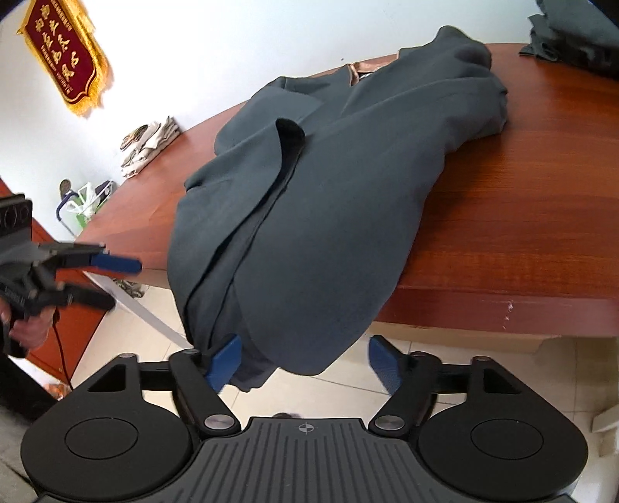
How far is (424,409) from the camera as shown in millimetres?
64

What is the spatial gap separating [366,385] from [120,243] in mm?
805

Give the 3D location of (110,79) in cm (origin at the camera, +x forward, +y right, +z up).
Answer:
(86.8, -89.4, 87.2)

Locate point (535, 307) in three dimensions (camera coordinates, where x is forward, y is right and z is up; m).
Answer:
(0.124, 0.128, -0.020)

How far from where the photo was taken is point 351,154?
20.8 cm

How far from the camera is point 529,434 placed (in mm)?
41

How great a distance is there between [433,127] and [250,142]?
188 mm

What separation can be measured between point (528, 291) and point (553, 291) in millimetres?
16

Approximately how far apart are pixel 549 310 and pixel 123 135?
1.68 meters

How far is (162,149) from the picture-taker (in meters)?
1.00

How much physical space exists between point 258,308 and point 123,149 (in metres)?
1.20

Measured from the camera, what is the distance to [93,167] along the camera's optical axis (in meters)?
1.51

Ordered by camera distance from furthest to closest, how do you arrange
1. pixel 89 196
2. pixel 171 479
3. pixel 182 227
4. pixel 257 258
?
pixel 89 196 → pixel 182 227 → pixel 257 258 → pixel 171 479

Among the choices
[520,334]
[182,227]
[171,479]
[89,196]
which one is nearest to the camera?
[171,479]

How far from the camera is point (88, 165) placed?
4.953 feet

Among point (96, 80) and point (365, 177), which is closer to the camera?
point (365, 177)

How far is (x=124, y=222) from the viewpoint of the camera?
0.58 meters

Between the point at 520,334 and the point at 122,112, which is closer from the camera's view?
the point at 520,334

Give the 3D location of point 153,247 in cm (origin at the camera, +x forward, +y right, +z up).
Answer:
(37.7, -22.3, 3.5)

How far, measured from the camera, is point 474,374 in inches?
2.85

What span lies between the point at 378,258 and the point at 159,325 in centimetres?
111.3

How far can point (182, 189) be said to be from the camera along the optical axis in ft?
1.60

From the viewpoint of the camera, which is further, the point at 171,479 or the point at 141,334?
the point at 141,334
